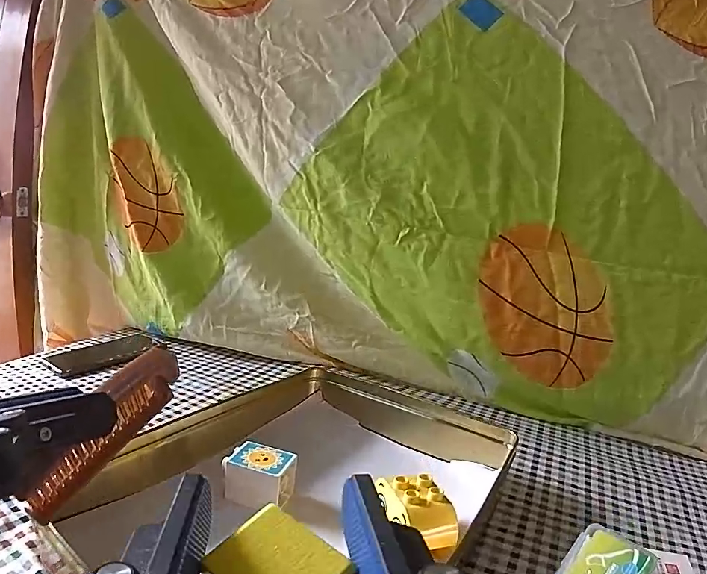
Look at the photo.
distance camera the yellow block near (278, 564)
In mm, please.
approx. 86 millimetres
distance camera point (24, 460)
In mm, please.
approx. 96 millimetres
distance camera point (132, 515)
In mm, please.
approx. 228 millimetres
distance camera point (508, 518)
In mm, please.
approx. 293 millimetres
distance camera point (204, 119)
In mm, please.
approx. 550 millimetres
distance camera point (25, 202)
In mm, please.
approx. 634 millimetres
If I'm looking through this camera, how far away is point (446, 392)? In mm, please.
approx. 513 millimetres
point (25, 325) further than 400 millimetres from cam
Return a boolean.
true
